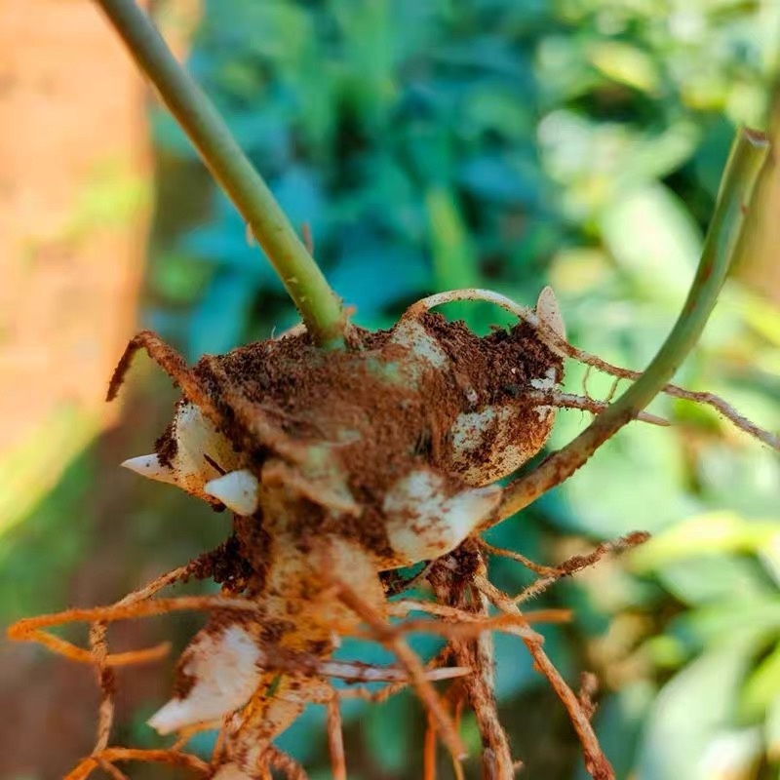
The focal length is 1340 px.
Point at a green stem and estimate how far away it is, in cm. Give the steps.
Pixel: (680, 334)
Edge pixels: (507, 516), (767, 144)
Size in pixels = √((767 − 507)² + (516 − 144)²) = 454 px
Real size ≈ 7.6 cm
Distance from the camera = focal length × real size / size in pixels = 1340 × 7.6 / 454 = 22.4 cm
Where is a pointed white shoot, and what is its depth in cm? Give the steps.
Pixel: (433, 515)
Edge pixels: (387, 528), (500, 496)
Size in pixels = √((500 − 387)² + (528 − 496)²) = 117 px
Real size ≈ 2.0 cm
Distance from the camera = focal length × real size / size in pixels = 1340 × 2.0 / 117 = 22.9 cm
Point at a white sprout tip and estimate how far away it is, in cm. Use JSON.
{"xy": [236, 491], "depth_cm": 23.1}
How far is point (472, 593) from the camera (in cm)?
27.2
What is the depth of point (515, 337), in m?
0.267
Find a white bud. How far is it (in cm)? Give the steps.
Pixel: (213, 679)
Edge pixels: (167, 733), (250, 635)
Size in pixels = √((250 − 167)² + (733 − 635)²) = 128 px
Real size ≈ 2.2 cm
Distance from the camera = focal length × real size / size in pixels = 1340 × 2.2 / 128 = 23.0 cm
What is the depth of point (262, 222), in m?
0.221
